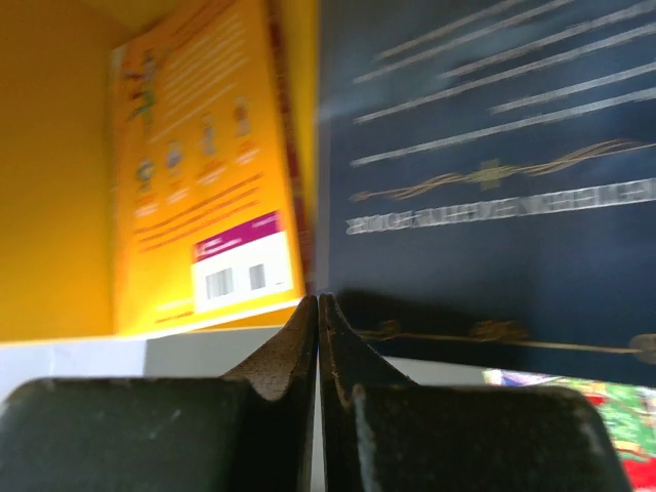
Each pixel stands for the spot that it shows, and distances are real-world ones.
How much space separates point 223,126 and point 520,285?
0.538 feet

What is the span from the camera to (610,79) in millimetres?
115

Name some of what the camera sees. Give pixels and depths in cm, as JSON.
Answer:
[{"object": "glossy yellow book", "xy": [206, 174], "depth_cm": 21.5}, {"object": "dark blue book", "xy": [492, 154], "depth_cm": 13.2}]

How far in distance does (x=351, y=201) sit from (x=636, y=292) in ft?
0.321

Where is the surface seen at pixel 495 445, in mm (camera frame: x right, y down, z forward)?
(13, 15, 31)

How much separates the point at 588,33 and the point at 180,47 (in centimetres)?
21.6

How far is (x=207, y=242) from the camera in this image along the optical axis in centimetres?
20.8

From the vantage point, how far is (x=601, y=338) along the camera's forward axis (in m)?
0.107

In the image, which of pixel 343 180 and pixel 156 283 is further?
pixel 156 283

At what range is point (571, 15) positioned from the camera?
0.125 m

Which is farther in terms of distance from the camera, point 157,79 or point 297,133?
point 157,79

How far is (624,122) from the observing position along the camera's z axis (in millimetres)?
112

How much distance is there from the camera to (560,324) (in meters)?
0.113

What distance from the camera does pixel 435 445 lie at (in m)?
0.031

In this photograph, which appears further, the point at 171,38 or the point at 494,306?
the point at 171,38

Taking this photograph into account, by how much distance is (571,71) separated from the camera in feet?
0.399

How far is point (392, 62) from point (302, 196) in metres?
0.067

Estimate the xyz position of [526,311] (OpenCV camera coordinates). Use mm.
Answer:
(59, 18, 119)
